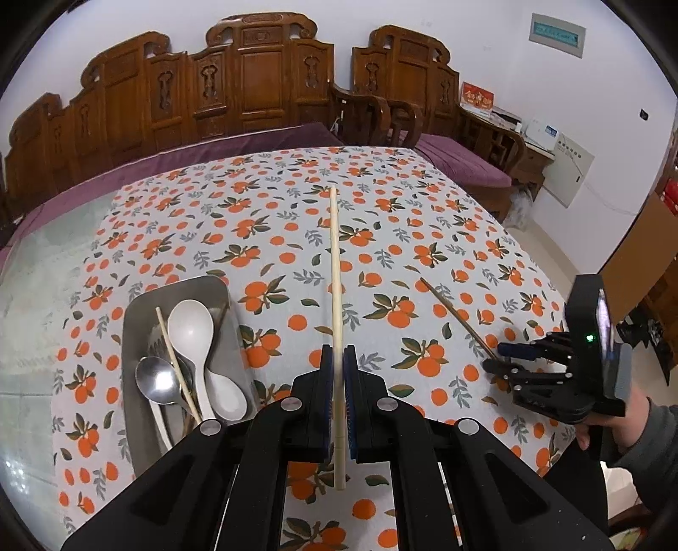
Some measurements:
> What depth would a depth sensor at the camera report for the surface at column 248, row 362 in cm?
24.8
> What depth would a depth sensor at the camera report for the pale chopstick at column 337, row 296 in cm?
15.2
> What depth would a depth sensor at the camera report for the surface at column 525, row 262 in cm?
41.4
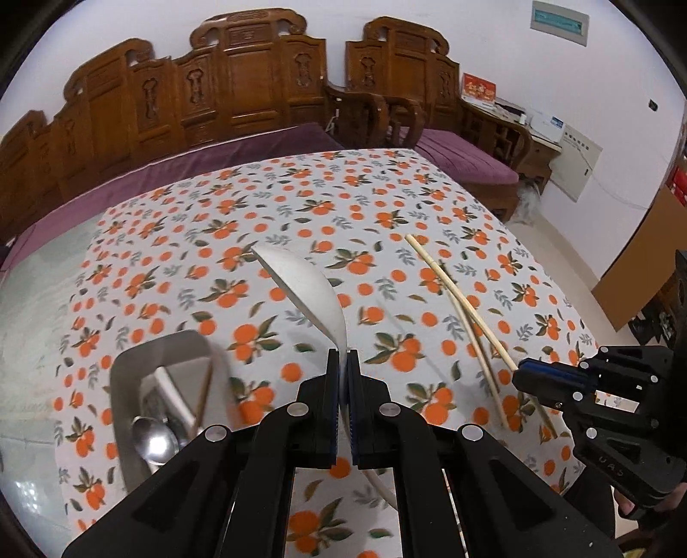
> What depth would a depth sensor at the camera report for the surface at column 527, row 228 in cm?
141.5
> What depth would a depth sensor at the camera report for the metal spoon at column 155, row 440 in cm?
16.3
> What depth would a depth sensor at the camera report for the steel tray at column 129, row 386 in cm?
19.8
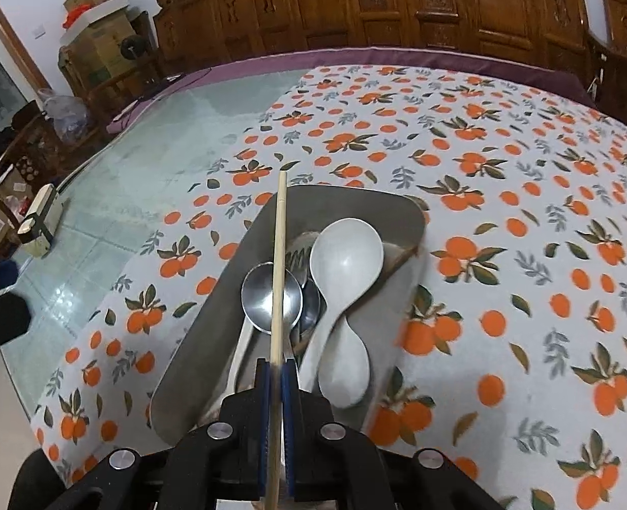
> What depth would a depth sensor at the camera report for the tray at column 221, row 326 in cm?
21.1
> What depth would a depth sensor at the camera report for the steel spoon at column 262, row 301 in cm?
21.3
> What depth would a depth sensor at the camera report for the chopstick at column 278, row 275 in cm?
14.4
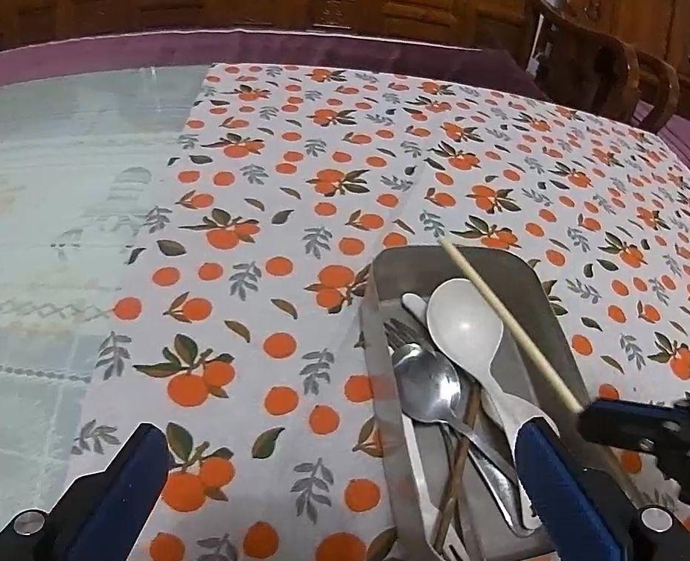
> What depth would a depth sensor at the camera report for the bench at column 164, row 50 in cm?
96.6
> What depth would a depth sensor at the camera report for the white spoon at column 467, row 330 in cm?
30.4
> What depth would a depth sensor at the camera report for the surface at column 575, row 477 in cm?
8.5
